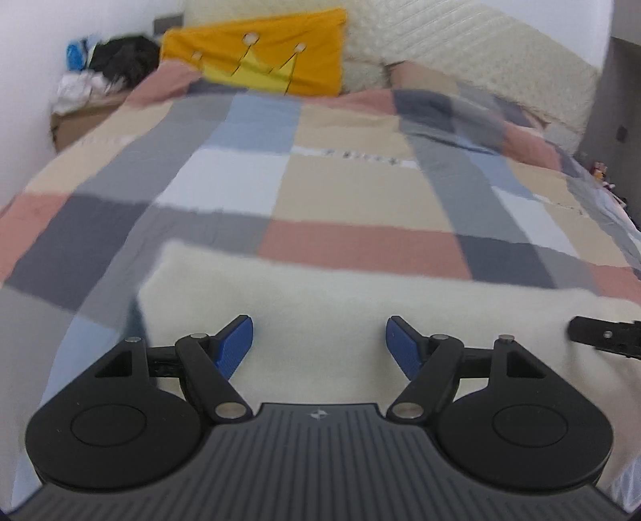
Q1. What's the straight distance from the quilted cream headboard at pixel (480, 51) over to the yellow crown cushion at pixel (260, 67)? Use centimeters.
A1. Around 79.1 cm

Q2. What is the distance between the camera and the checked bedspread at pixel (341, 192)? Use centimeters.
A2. Around 43.3 cm

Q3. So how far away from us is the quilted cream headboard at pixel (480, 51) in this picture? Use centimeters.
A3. Around 81.2 cm

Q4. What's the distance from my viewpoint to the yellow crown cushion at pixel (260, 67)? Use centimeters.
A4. Around 77.1 cm

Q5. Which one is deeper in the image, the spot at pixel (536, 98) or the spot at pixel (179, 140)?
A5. The spot at pixel (536, 98)

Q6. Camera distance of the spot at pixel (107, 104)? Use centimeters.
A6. Around 73.1 cm

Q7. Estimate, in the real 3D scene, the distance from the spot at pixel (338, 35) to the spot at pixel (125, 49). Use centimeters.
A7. Around 81.4 cm

